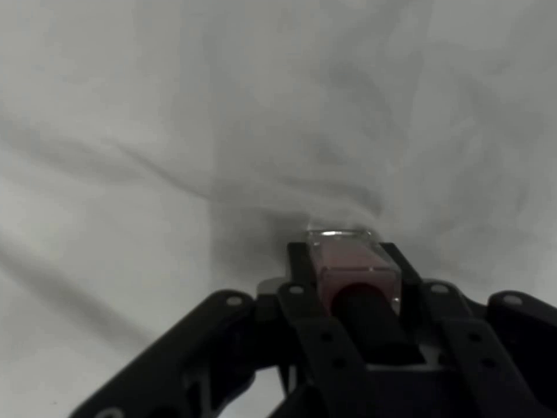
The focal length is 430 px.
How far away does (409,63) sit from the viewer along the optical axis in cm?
16.4

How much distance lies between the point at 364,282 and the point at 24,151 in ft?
0.438

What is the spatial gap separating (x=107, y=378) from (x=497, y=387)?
0.163 metres

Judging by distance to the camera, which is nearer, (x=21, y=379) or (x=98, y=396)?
(x=98, y=396)

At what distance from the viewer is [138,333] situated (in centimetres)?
18.3

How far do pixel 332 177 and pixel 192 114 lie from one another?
60mm

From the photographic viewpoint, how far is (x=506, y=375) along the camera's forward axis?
0.281 feet

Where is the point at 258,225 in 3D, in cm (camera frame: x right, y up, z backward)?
(-0.9, -0.7, -17.6)

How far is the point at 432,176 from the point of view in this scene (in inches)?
6.98

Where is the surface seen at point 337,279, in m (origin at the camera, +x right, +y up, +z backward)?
(0.019, -0.023, -0.138)

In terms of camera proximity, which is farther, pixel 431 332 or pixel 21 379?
pixel 21 379

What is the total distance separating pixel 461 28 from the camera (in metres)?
0.162

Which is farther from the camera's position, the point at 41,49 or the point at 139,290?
the point at 139,290

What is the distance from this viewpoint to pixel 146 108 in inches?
6.26

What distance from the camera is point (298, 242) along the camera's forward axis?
0.588 feet

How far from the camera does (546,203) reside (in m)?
0.185

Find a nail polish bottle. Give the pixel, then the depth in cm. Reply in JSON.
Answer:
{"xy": [357, 279], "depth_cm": 13.8}

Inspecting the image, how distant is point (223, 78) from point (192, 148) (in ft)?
0.095
